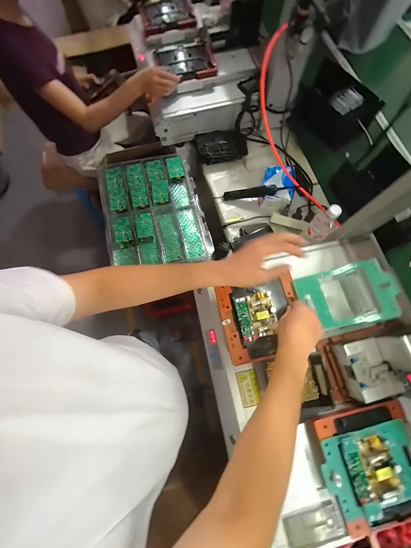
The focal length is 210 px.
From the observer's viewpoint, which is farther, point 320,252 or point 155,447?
point 320,252

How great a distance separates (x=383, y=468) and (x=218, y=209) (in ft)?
2.803

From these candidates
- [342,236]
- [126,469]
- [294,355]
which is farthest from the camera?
[342,236]

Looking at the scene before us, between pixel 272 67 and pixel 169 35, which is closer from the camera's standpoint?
pixel 272 67

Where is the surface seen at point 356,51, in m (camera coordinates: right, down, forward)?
(0.793, -1.168, 1.128)

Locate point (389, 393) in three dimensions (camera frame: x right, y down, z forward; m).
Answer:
(0.394, 0.257, 0.460)

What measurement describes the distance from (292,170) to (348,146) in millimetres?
348

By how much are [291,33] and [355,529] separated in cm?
118.8

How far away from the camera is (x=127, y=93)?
758mm

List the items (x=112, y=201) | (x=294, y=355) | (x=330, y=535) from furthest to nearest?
(x=112, y=201) → (x=330, y=535) → (x=294, y=355)

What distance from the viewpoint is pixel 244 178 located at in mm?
914

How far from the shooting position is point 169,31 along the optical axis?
90.2cm

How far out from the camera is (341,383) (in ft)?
1.724

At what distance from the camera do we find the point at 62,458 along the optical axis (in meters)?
0.206

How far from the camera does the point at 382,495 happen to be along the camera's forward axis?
1.335 ft

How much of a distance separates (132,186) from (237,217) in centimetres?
43.4

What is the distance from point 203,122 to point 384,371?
1013mm

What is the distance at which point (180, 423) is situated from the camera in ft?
1.321

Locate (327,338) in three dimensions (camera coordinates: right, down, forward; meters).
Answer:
(0.325, 0.172, 0.570)

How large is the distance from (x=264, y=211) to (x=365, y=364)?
605 mm

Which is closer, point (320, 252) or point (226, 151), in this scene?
point (320, 252)

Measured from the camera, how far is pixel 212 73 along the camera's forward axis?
80.4cm

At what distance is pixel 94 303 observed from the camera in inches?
16.14
